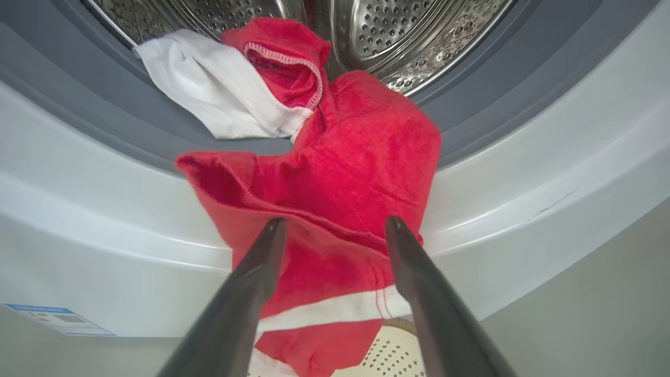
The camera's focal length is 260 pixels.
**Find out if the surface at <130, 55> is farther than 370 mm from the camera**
No.

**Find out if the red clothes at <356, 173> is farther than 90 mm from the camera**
Yes.

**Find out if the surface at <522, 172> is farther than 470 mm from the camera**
No.

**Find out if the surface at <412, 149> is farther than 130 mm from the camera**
Yes.

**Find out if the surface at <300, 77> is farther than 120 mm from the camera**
Yes.

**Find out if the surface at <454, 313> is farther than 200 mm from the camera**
No.

